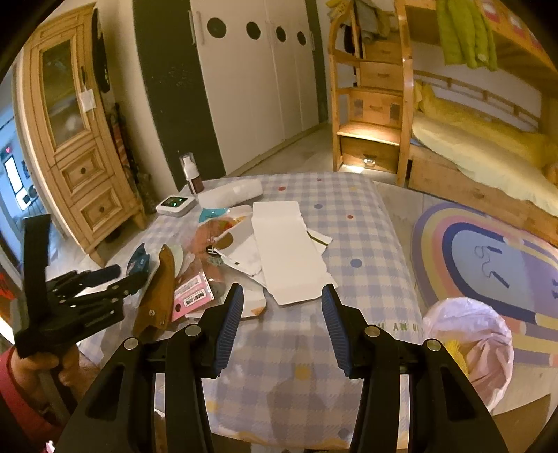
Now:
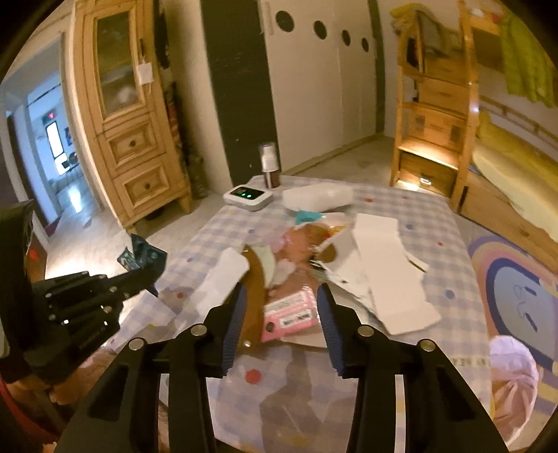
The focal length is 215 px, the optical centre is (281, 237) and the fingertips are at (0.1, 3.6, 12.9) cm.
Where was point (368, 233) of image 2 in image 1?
[266, 219]
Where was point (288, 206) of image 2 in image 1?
[203, 207]
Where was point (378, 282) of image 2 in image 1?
[269, 260]
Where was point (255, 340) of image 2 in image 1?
[167, 320]
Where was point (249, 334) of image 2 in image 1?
[162, 316]
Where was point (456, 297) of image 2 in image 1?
[364, 265]
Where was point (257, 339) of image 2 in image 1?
[168, 319]
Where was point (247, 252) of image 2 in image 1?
[162, 251]
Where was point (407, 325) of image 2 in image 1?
[299, 296]
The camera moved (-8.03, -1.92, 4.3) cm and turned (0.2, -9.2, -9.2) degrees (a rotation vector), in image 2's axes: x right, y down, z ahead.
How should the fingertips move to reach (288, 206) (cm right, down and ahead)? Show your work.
Same point in image 1: (203, 207)
Lens distortion: too large to triangulate
Depth by eye ~ 33.8 cm
Right of the camera = (x - centre x) * depth / focal length = (288 - 281) * 33.8 / 215 = 1.1 cm
Down from the camera = (y - centre y) * depth / focal length = (206 - 237) * 33.8 / 215 = -4.9 cm
From the fingertips = (right, down, depth) - fingertips = (1.1, -4.9, 33.8) - (0.1, 3.6, 12.9) = (1.0, -8.5, 20.9) cm
Between the fingers? no
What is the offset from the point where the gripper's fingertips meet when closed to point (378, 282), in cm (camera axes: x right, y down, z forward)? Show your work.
Same point in image 1: (269, 260)
Lens distortion: too large to triangulate
Depth by eye ~ 21.4 cm
Right of the camera ~ 10.5 cm
Down from the camera ~ 4.9 cm
From the fingertips = (right, down, depth) - fingertips = (10.5, 4.9, 21.4) - (0.1, 3.6, 12.9) = (10.4, 1.3, 8.5) cm
Between the fingers? no
